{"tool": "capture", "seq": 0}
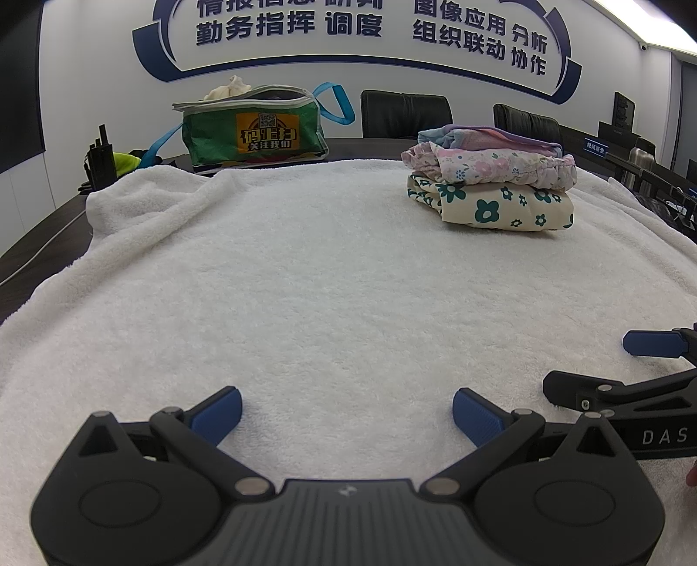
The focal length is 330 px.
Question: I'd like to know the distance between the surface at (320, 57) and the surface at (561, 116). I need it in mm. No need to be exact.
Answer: Around 2430 mm.

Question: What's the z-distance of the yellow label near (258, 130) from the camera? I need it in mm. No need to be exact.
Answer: About 516 mm from the camera.

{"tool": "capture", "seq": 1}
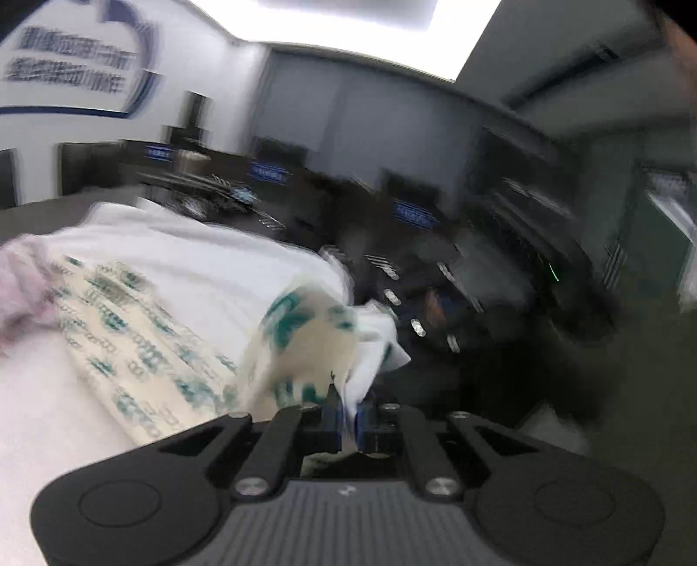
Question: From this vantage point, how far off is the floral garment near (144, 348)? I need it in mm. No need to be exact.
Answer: It's about 275 mm away.

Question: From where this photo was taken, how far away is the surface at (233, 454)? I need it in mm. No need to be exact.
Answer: That's 74 mm.

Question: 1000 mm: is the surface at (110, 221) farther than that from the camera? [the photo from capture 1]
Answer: no

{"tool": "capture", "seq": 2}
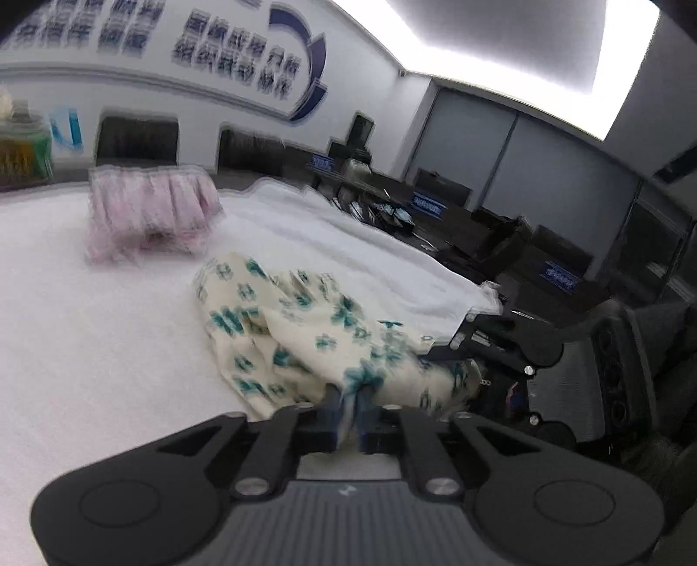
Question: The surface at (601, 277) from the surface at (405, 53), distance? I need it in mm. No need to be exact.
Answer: Estimated: 4078 mm.

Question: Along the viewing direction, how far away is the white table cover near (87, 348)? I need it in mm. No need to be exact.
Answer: Around 177 mm.

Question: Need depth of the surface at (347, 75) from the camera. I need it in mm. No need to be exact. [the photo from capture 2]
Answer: 3139 mm from the camera.

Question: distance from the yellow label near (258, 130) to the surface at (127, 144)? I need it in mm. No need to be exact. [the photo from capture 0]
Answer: roughly 2357 mm

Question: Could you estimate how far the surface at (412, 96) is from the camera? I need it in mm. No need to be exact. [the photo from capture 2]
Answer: Looks like 3822 mm.

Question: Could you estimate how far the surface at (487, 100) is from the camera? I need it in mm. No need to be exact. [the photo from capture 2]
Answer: 3551 mm or so.

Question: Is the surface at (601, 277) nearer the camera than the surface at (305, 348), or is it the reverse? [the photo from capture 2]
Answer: The surface at (305, 348) sits closer.

